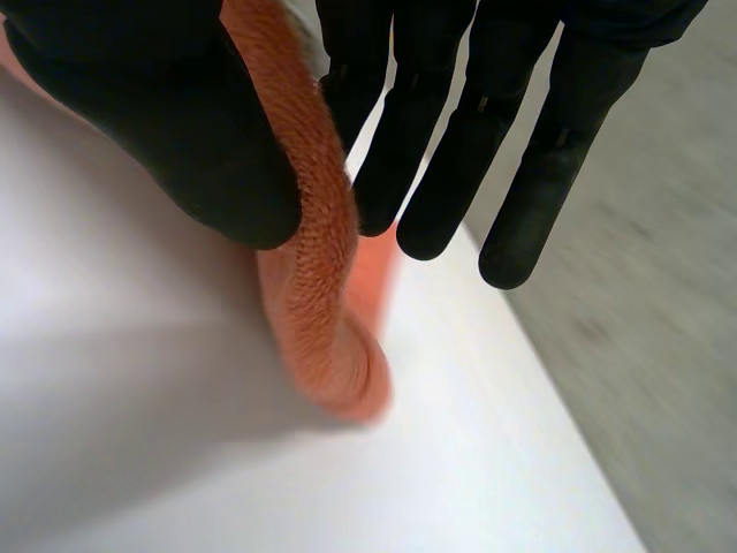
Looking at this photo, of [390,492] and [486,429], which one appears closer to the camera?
[390,492]

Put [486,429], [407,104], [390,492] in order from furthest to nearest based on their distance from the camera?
[486,429] > [390,492] > [407,104]

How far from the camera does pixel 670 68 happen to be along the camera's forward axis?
18.46 inches

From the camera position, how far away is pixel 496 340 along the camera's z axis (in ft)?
1.61

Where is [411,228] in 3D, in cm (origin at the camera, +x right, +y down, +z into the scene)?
(1.4, -1.3, 13.4)

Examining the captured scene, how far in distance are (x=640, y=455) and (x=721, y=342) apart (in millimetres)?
145

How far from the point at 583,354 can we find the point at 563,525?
20.3 cm

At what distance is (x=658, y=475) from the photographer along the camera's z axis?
47.4cm

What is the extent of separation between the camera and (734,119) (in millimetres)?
438

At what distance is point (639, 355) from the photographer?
48.6 cm

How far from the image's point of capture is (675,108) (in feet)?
1.53

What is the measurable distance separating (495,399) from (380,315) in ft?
0.48

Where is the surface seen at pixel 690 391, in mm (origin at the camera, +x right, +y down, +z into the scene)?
(332, 121, 458)

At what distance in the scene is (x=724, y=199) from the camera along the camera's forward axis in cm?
44.1

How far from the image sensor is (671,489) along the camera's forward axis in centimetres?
46.7

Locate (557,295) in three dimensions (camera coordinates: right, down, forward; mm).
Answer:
(230, 27, 538)

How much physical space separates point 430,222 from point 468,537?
0.25 meters

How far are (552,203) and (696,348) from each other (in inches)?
17.78

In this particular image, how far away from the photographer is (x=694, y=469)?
0.46 meters

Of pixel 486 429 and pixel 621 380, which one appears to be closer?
pixel 486 429

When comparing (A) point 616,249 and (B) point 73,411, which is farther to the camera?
(A) point 616,249

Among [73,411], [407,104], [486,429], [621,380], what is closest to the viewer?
[407,104]

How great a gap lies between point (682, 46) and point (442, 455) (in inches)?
18.67
